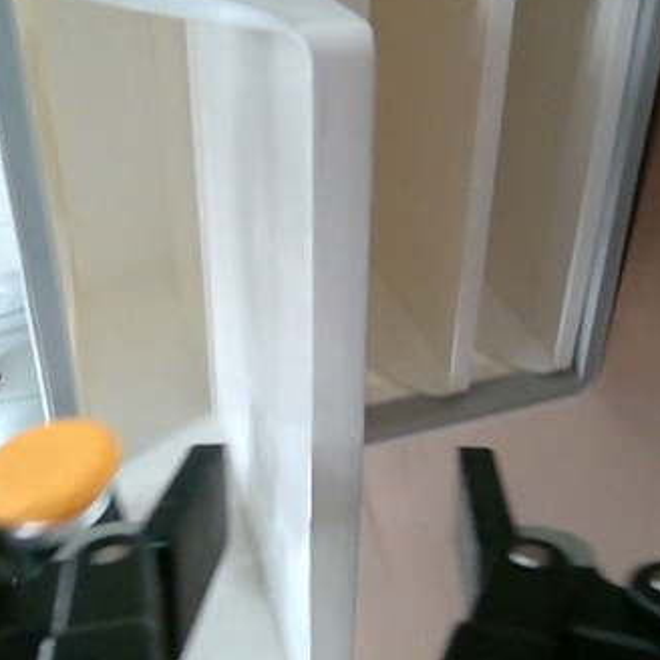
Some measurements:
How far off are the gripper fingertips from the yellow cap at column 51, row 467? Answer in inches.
4 inches
